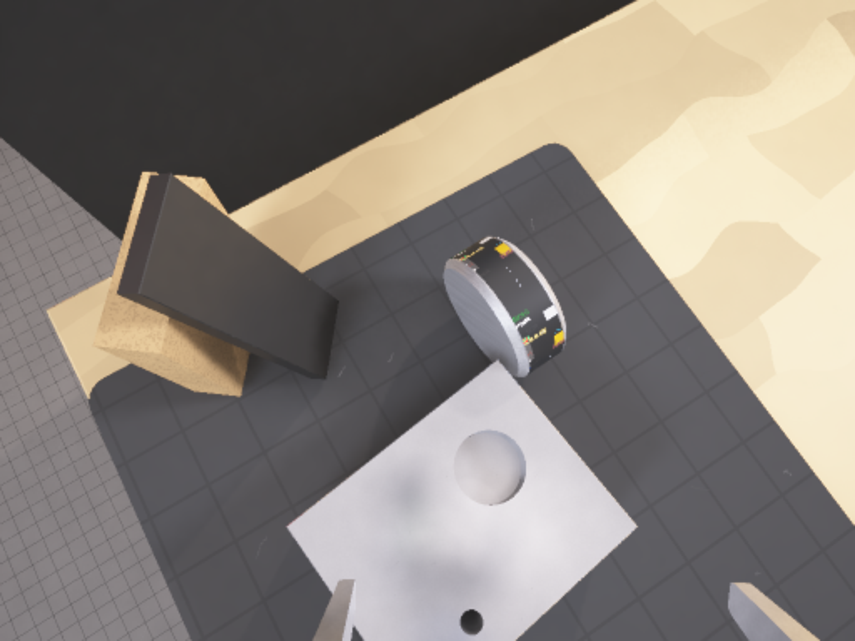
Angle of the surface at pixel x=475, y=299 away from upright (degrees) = 1
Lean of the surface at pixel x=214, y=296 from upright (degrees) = 19
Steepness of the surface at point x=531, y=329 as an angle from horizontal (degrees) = 37
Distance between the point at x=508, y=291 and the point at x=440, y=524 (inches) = 5
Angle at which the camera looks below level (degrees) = 73
